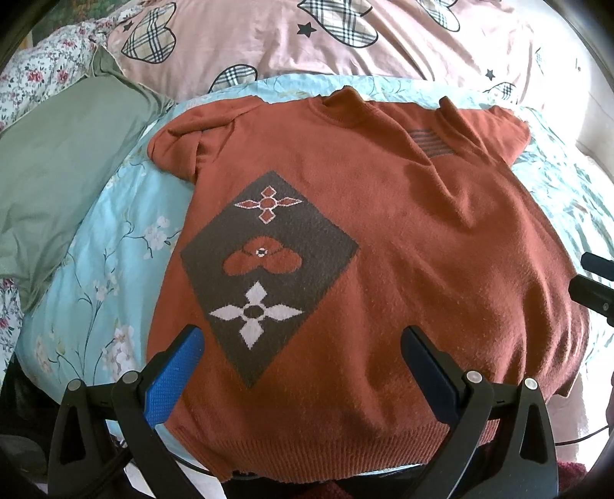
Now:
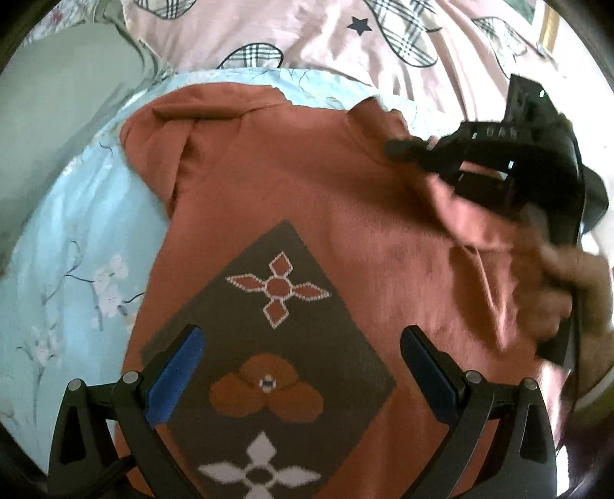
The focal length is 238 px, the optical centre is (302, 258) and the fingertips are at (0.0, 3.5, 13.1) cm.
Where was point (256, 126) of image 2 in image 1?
[245, 123]
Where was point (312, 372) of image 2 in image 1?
[292, 243]
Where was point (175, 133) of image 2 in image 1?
[188, 141]
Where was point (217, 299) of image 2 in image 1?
[228, 216]
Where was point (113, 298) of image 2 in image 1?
[161, 238]
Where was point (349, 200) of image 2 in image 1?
[316, 151]
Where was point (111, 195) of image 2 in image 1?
[150, 187]
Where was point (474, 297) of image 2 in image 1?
[430, 191]
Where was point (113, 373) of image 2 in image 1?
[159, 278]
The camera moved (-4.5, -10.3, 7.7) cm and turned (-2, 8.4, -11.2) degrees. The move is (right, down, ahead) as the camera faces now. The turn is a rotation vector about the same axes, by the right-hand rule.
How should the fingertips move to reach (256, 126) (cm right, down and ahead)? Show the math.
Same point in image 1: (245, 123)
Lens distortion: too large to triangulate
Depth by eye ≈ 27.1 cm
Right of the camera ≈ -6.0 cm
Down from the camera ≈ -17.2 cm
From the fingertips = (right, down, depth) - fingertips = (-6.0, -17.2, 27.1) - (0.0, 3.5, 13.1) = (-6.0, -20.7, 14.0) cm
Between the fingers? no
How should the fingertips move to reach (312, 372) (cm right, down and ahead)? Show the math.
Same point in image 1: (292, 243)
Lens distortion: small
Corrected for the turn = (292, 243) rotated by (2, -8.4, 11.2) degrees = (261, 229)
Shift in y = 229 - 372 = -143 px
Pixels from centre = 229 - 258 = -29 px
Depth = (focal length * move down - pixels from centre * move ahead) / shift = (238 * (-10.3) - (-29) * 7.7) / (-143) = (-2451.4 - (-223.3)) / (-143) = -2228.1 / (-143) = 15.6 cm
Right of the camera ≈ 0.7 cm
Down from the camera ≈ 8.2 cm
From the fingertips = (right, down, depth) - fingertips = (0.7, 8.2, 15.6) - (0.0, 3.5, 13.1) = (0.7, 4.7, 2.5) cm
Between the fingers? no
